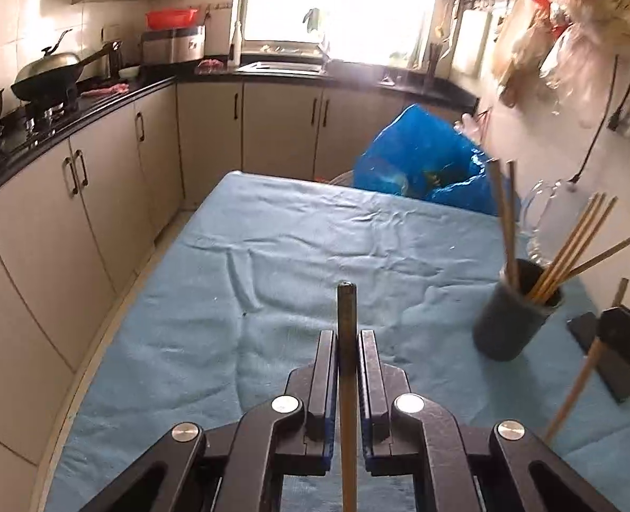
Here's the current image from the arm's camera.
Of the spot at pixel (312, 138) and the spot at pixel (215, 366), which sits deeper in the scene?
the spot at pixel (312, 138)
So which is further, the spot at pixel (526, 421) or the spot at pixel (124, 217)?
the spot at pixel (124, 217)
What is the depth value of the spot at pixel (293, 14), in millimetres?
1618 millimeters
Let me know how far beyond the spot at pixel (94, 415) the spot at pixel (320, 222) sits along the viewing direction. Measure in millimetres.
285 millimeters
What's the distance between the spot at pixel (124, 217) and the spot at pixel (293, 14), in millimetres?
1544 millimeters
